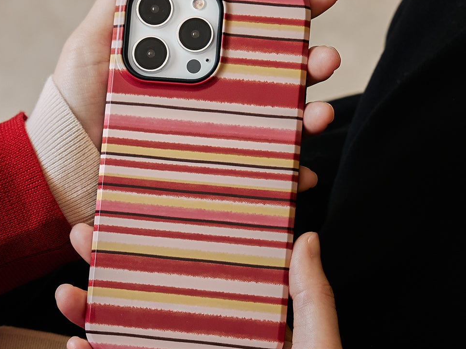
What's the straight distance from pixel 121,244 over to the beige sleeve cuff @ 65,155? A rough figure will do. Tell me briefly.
It's about 5 centimeters.
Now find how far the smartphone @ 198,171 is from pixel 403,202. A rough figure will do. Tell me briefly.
Straight line: 10 centimeters.
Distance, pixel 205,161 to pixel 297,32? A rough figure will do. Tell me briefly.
About 7 centimeters, straight-line.
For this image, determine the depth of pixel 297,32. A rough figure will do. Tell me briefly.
About 39 centimeters from the camera.
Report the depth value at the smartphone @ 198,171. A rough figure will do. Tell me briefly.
It's about 38 centimeters away.
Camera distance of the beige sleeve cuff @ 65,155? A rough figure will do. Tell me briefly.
It's 41 centimeters away.
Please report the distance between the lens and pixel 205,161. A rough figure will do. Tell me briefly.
Its depth is about 38 centimeters.
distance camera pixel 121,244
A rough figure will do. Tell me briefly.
About 38 centimeters.
